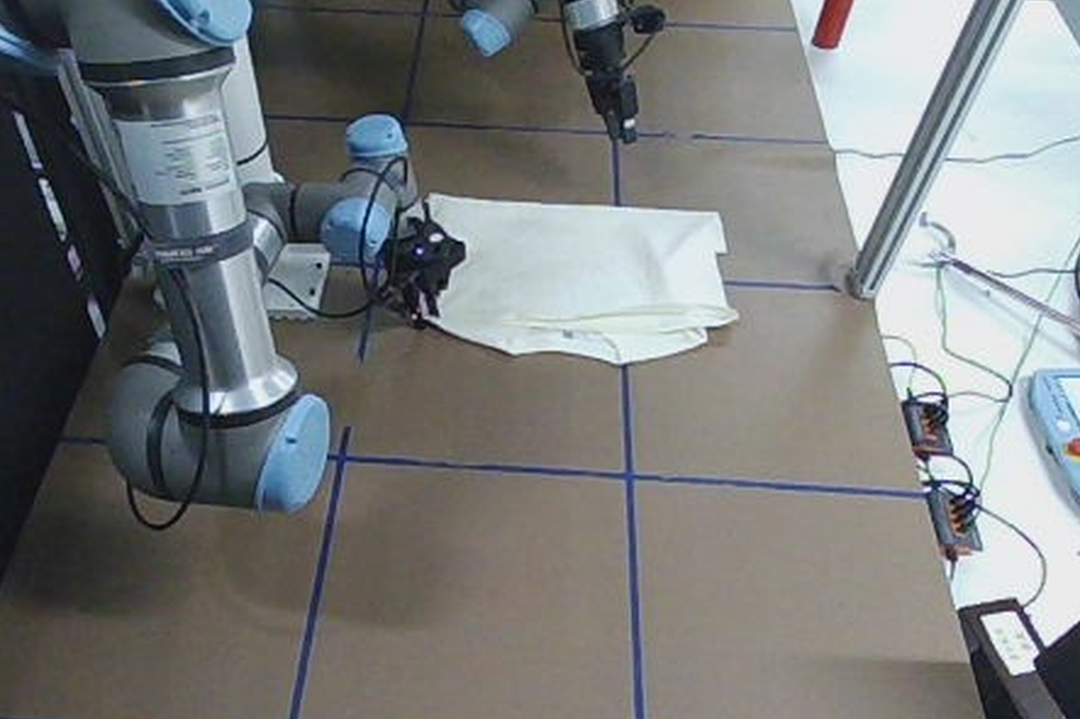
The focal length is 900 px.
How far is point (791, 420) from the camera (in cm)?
129.6
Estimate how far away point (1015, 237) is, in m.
1.689
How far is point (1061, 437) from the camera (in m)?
1.366
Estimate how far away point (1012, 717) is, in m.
1.081
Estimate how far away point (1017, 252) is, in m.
1.664
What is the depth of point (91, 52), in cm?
63.8
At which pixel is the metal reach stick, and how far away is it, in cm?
(1069, 318), 153.2 cm
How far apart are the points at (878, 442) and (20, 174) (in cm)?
122.3
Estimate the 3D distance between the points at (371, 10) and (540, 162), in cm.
63.7
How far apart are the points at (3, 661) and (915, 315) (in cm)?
150.9
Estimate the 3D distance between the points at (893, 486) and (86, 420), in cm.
112.7
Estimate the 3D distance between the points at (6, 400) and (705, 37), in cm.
155.9
